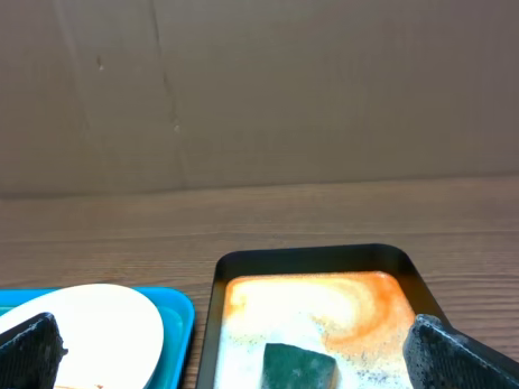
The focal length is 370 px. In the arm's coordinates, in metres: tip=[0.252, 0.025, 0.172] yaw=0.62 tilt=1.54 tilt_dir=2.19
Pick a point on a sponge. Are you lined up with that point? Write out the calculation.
Sponge: pixel (299, 371)
Going straight down, the gripper lands: below the picture
Error right in the picture ≈ 0.032 m
Error up in the picture ≈ 0.106 m
Picture right, in the arm's axes = (cos(yaw), sin(yaw)) = (cos(0.62), sin(0.62)) = (0.814, 0.581)
Picture up, in the arm's axes = (-sin(yaw), cos(yaw)) = (-0.581, 0.814)
Move = error right × picture right + error up × picture up = 0.032 × (0.814, 0.581) + 0.106 × (-0.581, 0.814) = (-0.036, 0.105) m
Goal = tip + move = (0.252, 0.025) + (-0.036, 0.105) = (0.216, 0.130) m
Length of the move = √((-0.036)² + 0.105²) = 0.111 m
Lined up (within 0.02 m)? 0.111 ≥ 0.02, so no
